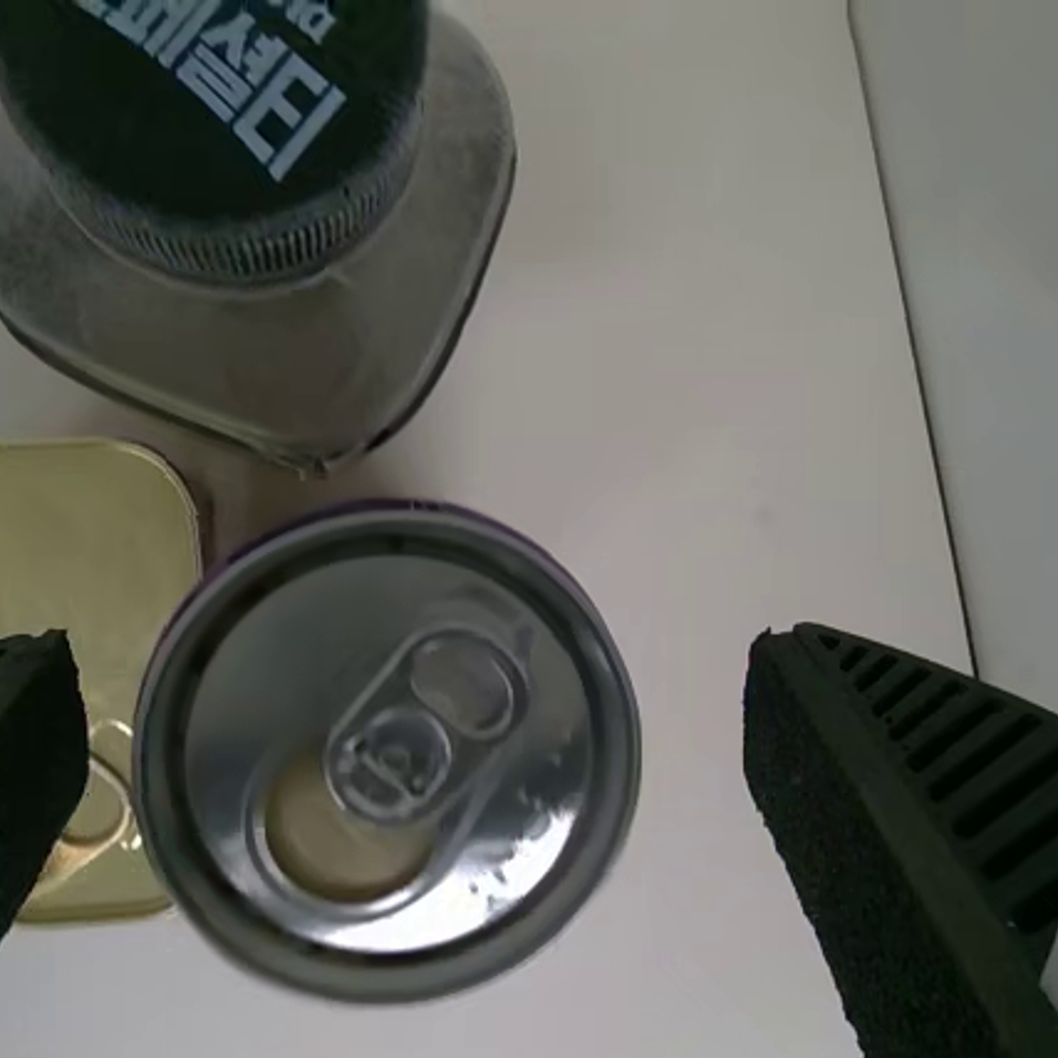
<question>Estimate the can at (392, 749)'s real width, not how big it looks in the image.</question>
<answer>0.055m.</answer>
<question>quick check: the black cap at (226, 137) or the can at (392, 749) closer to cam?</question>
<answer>The black cap.</answer>
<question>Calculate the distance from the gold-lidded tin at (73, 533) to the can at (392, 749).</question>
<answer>0.120m.</answer>
